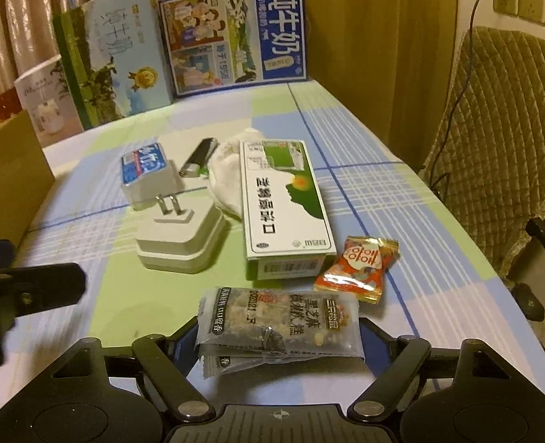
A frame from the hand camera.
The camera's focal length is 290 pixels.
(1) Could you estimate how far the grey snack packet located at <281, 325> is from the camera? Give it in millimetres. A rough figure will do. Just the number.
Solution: 120
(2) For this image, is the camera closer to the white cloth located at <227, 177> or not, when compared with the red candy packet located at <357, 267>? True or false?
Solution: false
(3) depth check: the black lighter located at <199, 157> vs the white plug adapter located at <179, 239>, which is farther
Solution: black lighter
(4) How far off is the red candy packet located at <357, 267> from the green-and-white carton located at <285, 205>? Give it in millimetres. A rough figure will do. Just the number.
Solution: 63
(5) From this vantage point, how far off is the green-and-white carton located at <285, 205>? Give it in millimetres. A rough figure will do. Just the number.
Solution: 204
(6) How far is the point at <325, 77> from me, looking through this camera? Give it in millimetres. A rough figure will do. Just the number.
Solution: 684
